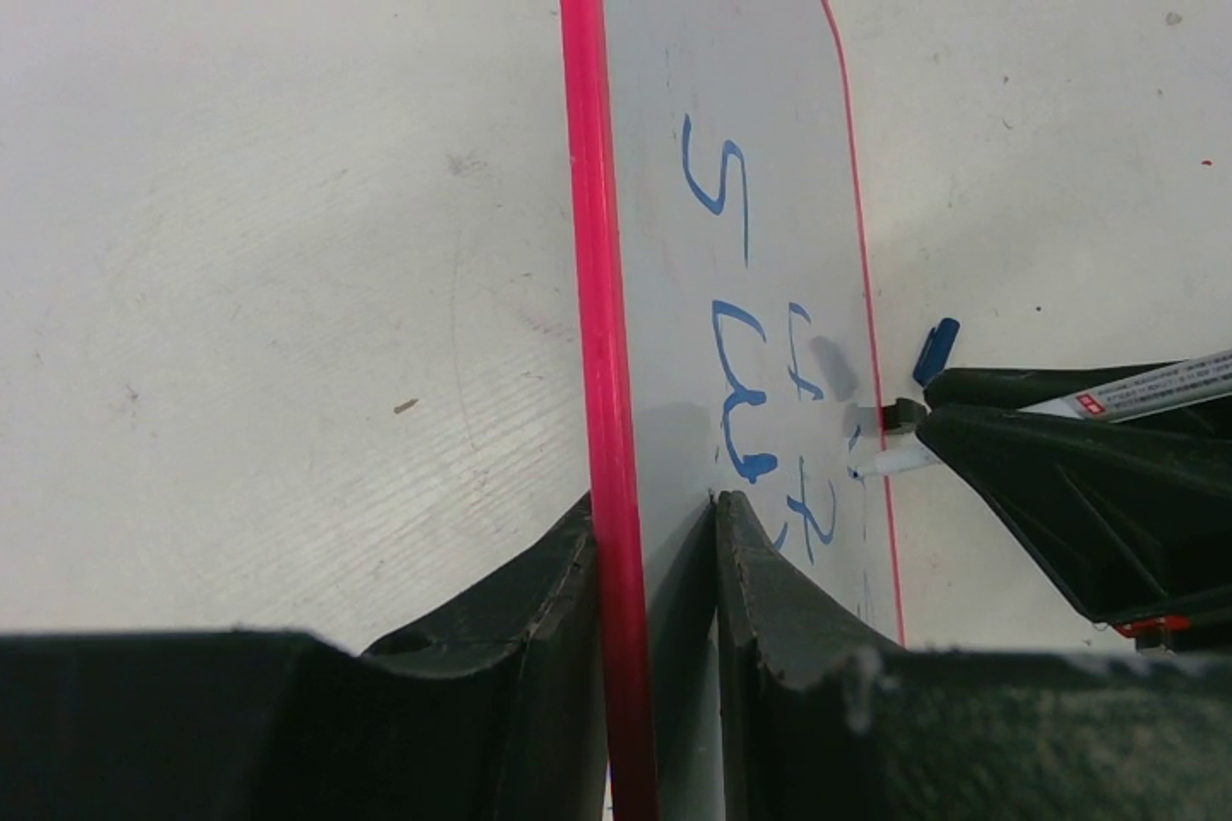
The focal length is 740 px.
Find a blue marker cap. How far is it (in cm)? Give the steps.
Pixel: (945, 332)
Endpoints: (922, 385), (949, 318)
Size in pixels = √((949 − 922)² + (385 − 318)²) = 72 px
Actual size ≈ 4.2 cm
Distance from the camera = focal length × actual size ÷ size in pixels = 740 × 4.2 ÷ 72 = 43.2 cm
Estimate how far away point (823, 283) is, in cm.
30.2
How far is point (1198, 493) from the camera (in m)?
0.185
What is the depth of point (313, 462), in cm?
35.6
